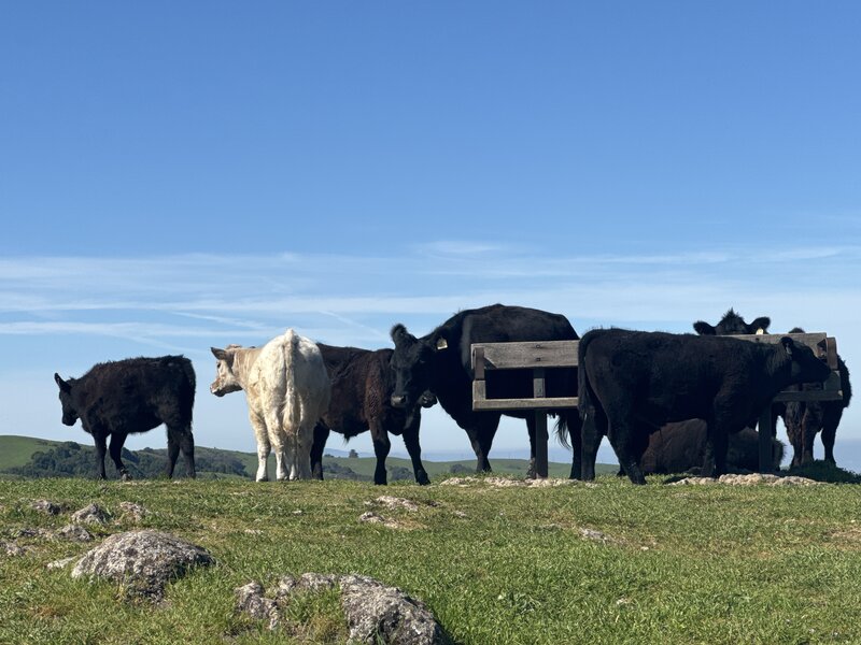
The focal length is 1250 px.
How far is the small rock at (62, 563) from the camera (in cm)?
1255.5
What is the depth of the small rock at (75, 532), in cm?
1396.9
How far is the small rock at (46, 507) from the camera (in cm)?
1530.5
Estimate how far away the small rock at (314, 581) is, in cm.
1088.3
